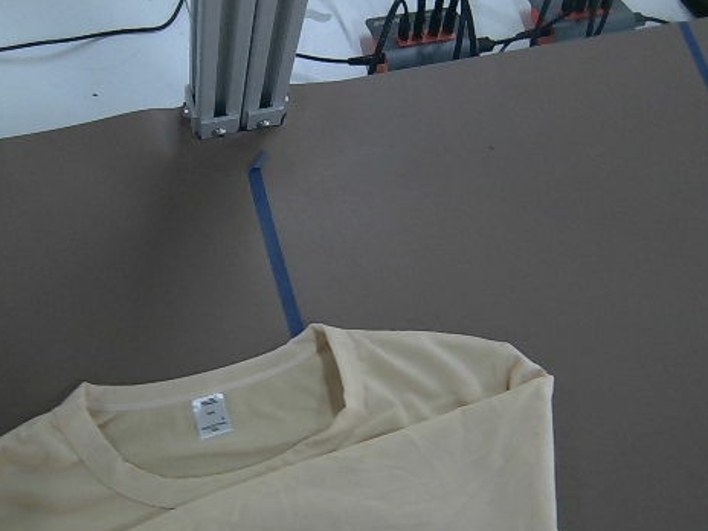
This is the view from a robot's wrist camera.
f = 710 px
**Question:** I need to know which is nearer the camera, the spot at pixel (x=698, y=415) or the spot at pixel (x=22, y=359).
**Answer:** The spot at pixel (x=22, y=359)

**Question:** The spot at pixel (x=698, y=415) from the spot at pixel (x=588, y=363), distance? Round it.
**Answer:** 3 in

**Question:** What's the depth of the spot at pixel (x=533, y=386) in this frame? Round it.
**Answer:** 19 in

